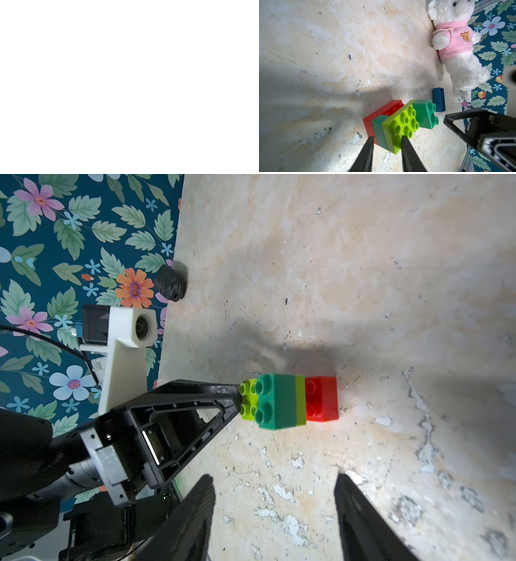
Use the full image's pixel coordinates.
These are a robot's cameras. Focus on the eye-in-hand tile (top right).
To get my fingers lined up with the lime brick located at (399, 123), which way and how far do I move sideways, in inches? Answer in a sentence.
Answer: I need to move sideways to line up with the lime brick located at (399, 123), and the move is 0.4in to the right.
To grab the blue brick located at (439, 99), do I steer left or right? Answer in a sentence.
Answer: The blue brick located at (439, 99) is positioned to the gripper's right.
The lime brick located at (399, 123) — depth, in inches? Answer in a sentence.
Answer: Along the camera's viewing axis, the lime brick located at (399, 123) is 4.0in out.
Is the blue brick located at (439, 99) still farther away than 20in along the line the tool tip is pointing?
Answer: no
